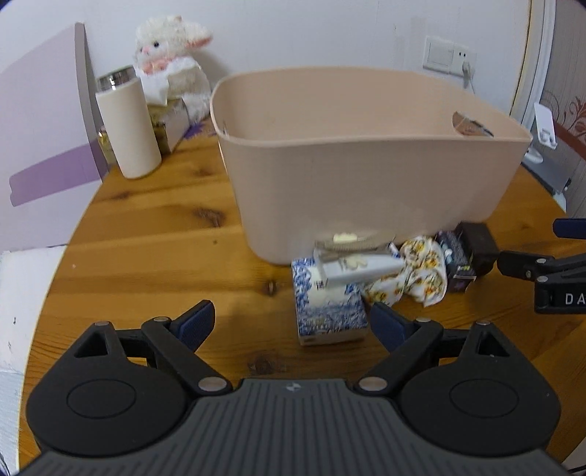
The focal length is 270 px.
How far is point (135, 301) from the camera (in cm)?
20.4
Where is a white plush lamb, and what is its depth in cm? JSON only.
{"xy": [165, 66], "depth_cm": 37.1}
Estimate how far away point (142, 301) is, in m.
0.203
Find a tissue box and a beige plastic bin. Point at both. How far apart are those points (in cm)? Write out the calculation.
Tissue box: pixel (330, 314), depth ~ 17.3 cm
Beige plastic bin: pixel (326, 151), depth ~ 13.8 cm
Offset across the image ~ 9.6 cm
Depth offset = 17.3 - 13.8 = 3.5 cm
Total distance = sqrt(offset across the image**2 + depth offset**2) = sqrt(9.6**2 + 3.5**2) = 10.2 cm
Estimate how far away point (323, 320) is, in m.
0.171
